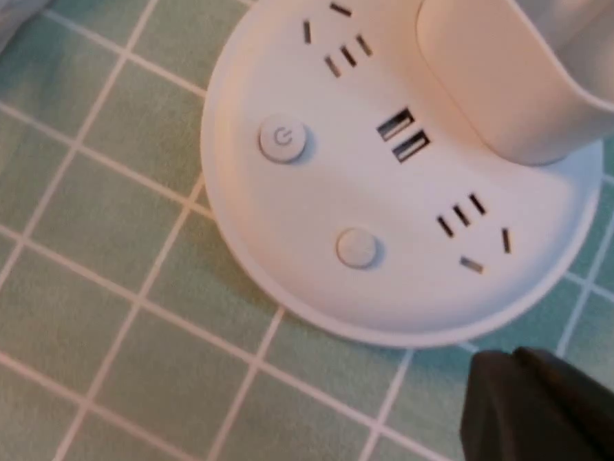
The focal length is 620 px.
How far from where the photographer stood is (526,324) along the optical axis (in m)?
0.231

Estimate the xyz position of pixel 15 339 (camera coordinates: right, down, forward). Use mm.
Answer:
(-104, 39, 217)

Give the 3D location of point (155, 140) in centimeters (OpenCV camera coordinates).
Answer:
(-5.7, -3.4, 23.1)

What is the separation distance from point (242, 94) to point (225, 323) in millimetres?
81

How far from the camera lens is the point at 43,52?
232 millimetres

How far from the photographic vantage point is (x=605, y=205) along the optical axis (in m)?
0.240

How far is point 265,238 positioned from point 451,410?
9.2cm

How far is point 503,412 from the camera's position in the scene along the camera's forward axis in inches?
3.86

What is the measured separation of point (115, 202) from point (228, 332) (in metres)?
0.063

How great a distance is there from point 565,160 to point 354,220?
0.234 feet

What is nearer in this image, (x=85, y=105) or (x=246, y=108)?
(x=246, y=108)

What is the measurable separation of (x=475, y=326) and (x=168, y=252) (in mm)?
109

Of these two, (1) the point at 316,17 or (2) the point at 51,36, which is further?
(2) the point at 51,36

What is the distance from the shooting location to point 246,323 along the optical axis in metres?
0.224

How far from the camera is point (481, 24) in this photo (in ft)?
0.555

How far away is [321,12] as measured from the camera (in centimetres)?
21.0

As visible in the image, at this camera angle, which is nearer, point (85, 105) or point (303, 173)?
point (303, 173)

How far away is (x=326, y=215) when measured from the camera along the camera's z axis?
0.656ft

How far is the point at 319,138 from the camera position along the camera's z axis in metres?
0.203

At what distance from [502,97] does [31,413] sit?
0.609 feet

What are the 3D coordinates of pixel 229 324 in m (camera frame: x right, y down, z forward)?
(-0.028, 0.034, 0.223)
